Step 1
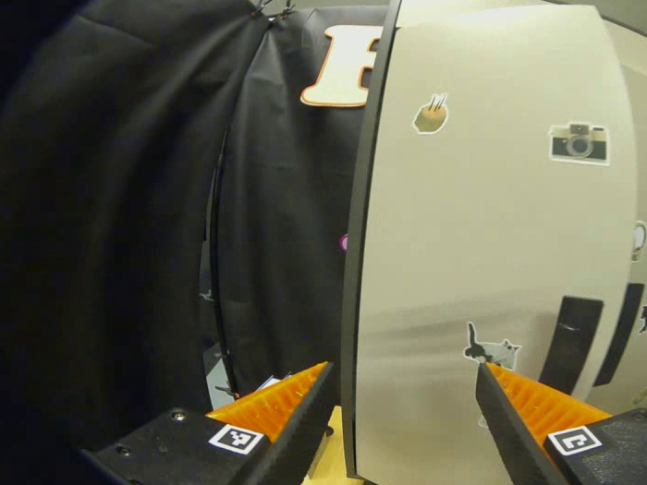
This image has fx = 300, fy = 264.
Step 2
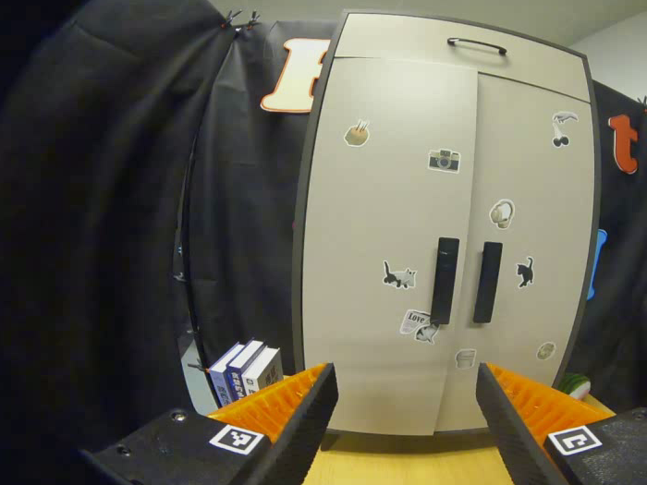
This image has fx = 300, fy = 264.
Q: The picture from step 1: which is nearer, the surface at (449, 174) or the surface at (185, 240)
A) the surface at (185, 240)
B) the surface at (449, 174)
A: B)
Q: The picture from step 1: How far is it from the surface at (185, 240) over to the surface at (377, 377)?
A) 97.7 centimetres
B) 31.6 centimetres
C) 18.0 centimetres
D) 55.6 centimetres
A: D)
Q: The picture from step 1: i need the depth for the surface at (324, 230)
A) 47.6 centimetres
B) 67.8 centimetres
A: B)
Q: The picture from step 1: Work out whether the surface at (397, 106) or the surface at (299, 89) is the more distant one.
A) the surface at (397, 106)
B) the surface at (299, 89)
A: B)
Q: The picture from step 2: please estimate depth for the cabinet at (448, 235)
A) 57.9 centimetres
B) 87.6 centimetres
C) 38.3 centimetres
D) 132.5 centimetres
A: C)
